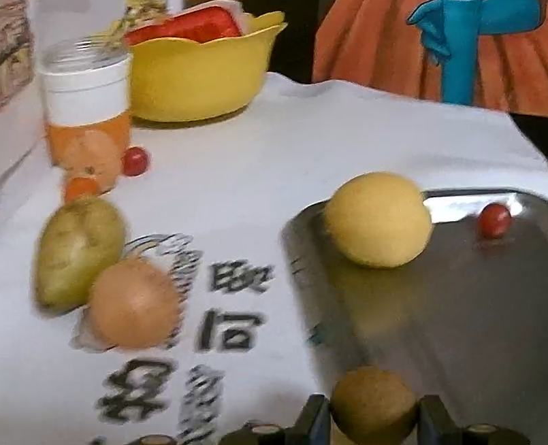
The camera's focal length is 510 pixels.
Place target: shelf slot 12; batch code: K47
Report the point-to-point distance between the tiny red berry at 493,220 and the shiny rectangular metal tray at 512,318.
3.4 in
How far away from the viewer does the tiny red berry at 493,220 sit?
12.8 in
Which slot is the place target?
Shelf slot 12
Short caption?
Gripper holding a round fruit
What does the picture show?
A gripper holds a round brownish-yellow item near a metal tray, with other fruit-like items, a jar and a yellow bowl around it.
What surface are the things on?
They are on a white cloth printed with dark characters.
